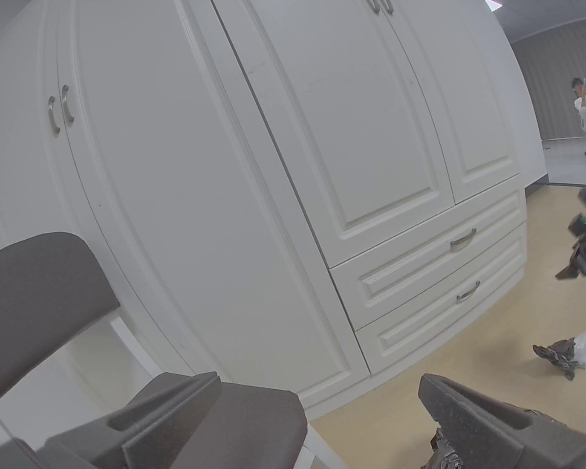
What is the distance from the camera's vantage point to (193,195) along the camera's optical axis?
41.5 cm

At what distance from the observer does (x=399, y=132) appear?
0.464 metres

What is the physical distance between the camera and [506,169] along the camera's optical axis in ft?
1.734

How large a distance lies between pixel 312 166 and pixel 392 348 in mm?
524

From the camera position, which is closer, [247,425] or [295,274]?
[247,425]

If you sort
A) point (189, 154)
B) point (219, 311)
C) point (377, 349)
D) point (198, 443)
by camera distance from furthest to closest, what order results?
point (377, 349), point (219, 311), point (189, 154), point (198, 443)

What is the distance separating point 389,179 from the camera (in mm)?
473

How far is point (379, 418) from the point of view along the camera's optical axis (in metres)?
0.455

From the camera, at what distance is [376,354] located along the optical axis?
52.4 cm

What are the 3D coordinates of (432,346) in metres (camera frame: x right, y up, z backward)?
(0.450, -0.353, -0.568)

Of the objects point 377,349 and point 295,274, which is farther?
point 377,349

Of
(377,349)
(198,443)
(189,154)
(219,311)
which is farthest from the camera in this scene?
(377,349)

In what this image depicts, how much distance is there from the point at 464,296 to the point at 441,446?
500 mm

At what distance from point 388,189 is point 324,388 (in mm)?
548

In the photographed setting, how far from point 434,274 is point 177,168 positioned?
2.159ft

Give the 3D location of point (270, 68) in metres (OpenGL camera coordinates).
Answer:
(-0.052, 0.340, -0.407)

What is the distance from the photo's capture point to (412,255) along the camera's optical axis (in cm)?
50.2

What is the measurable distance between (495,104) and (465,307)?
68.8cm

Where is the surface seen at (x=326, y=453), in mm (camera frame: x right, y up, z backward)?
(37, -284, -201)

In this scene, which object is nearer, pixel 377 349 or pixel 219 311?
pixel 219 311

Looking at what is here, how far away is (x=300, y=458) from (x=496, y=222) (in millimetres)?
806

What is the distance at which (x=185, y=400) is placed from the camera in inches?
2.42

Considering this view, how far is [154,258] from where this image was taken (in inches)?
16.33
